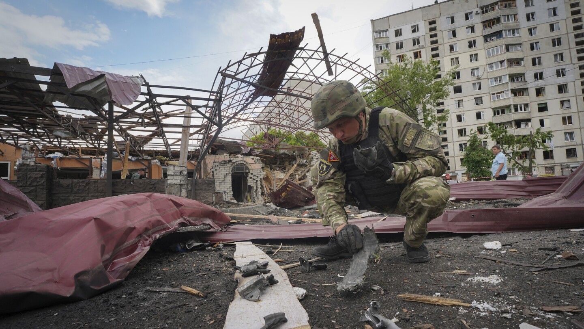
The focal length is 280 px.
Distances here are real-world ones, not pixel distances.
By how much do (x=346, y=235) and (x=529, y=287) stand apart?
3.14 feet

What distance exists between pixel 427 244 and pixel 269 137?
533 inches

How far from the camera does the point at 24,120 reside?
772cm

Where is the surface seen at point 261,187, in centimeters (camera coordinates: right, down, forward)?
(-170, 127, 1538)

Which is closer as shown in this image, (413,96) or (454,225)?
(454,225)

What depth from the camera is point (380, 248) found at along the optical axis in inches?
107

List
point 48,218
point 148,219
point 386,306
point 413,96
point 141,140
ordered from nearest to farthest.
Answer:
point 386,306
point 48,218
point 148,219
point 141,140
point 413,96

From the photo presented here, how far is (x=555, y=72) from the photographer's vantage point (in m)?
29.3

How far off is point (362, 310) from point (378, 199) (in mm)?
1024

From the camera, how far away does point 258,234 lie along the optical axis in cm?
345

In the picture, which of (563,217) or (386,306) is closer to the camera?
(386,306)

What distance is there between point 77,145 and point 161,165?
11.5 ft

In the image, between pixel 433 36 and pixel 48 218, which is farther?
pixel 433 36

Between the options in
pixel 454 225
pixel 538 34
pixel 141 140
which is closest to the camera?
pixel 454 225

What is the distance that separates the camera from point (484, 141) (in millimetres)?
29062

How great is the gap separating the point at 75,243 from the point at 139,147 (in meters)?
11.8

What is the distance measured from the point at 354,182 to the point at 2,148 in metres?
15.1

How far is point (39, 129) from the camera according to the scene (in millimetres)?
9680

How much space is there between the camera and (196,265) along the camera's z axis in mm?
2480

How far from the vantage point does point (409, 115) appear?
12781 millimetres

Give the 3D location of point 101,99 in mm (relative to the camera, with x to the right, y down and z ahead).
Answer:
(-3651, -1240, 5324)

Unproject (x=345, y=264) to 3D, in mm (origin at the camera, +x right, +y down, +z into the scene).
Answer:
(418, 775, 2162)

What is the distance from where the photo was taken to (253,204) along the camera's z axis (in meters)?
13.2
